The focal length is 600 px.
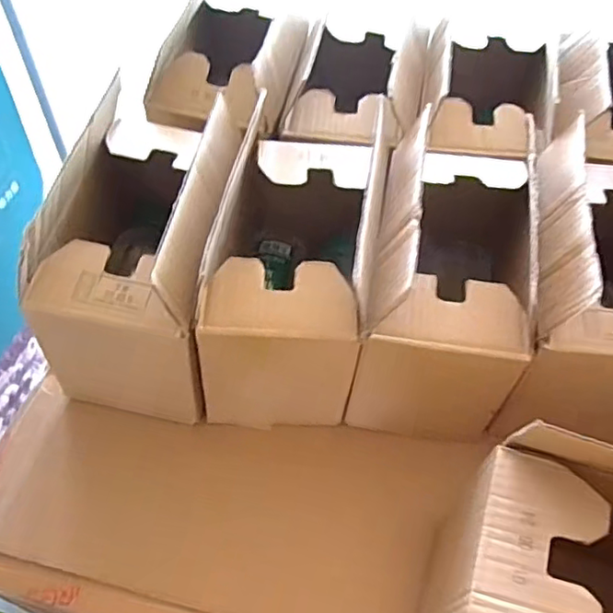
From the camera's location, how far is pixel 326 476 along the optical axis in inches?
22.37

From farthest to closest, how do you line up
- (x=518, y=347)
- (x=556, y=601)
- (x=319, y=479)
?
(x=319, y=479), (x=518, y=347), (x=556, y=601)

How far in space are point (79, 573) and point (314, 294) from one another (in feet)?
0.991

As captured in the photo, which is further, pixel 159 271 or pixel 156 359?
pixel 156 359

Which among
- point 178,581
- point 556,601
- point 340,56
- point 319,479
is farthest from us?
point 340,56

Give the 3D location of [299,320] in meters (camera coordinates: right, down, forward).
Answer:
(-0.005, 0.011, 0.468)

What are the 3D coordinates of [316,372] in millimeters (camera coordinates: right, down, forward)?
(8, 56, 510)

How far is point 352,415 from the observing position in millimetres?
572

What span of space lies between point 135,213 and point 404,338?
339mm

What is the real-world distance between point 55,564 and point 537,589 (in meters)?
0.376

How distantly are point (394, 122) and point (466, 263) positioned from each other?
18.3cm

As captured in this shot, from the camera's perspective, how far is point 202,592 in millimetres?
514

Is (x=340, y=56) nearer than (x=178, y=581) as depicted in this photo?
No

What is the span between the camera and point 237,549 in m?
0.538

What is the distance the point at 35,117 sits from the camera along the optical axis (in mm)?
863

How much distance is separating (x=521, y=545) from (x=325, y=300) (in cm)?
21.8

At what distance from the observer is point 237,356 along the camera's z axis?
19.85 inches

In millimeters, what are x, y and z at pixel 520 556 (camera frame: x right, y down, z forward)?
(125, 146, 351)

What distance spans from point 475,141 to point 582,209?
0.527 ft

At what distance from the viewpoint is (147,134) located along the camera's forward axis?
0.578 m

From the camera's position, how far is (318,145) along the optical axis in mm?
584

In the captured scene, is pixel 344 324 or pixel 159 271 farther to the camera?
pixel 344 324

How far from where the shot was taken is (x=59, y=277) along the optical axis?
0.464 metres
